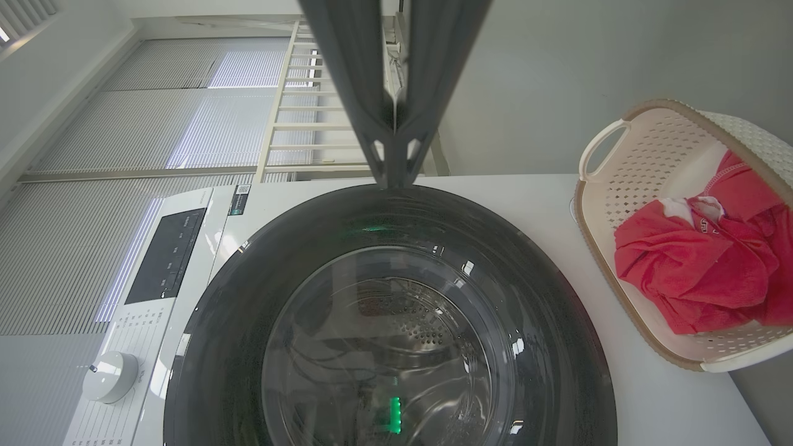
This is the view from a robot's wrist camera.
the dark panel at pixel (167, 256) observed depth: 41.8 cm
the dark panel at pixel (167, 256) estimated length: 14.2 cm
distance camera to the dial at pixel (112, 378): 31.8 cm
